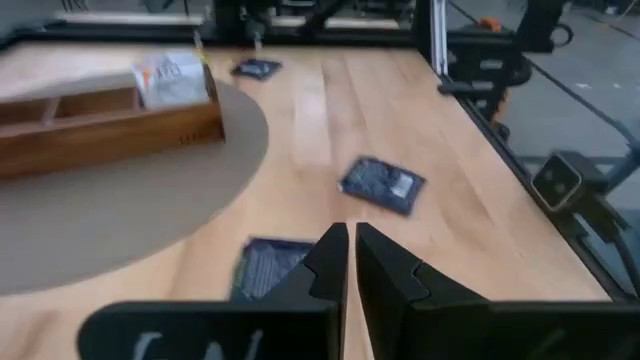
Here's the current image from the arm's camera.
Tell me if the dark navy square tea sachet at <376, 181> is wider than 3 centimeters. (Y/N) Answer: Y
